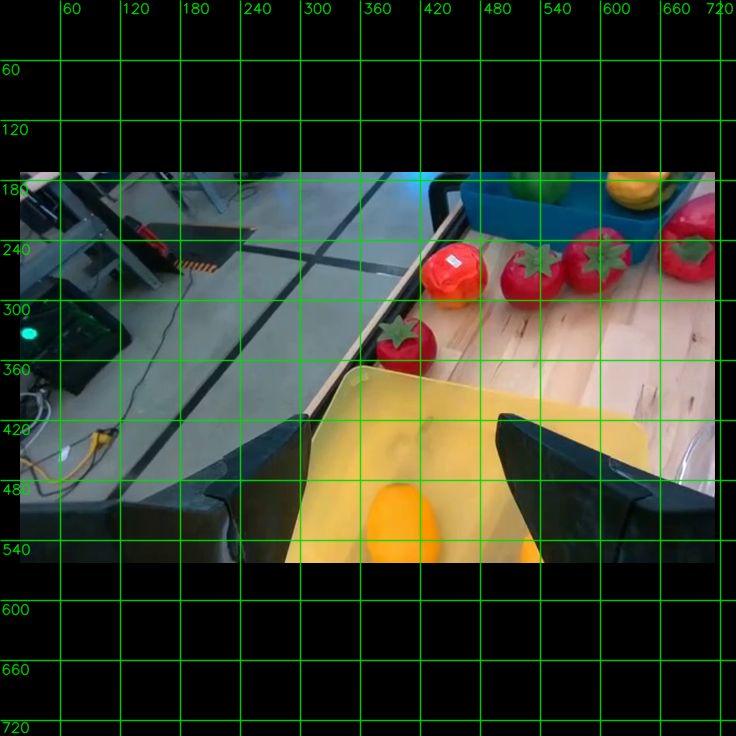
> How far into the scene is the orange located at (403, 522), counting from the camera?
10.8 inches or so.
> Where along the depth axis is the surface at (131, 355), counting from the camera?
I'd say 83.7 inches.
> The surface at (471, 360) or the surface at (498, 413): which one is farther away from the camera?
The surface at (471, 360) is more distant.
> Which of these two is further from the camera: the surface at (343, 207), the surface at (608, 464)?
The more distant is the surface at (343, 207).
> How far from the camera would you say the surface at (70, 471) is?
The camera is 67.8 inches from the surface at (70, 471).
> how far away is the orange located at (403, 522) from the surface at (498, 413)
5.1 inches
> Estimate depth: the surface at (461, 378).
15.5 inches, roughly.
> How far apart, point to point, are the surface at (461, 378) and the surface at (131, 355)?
Around 91.9 inches.
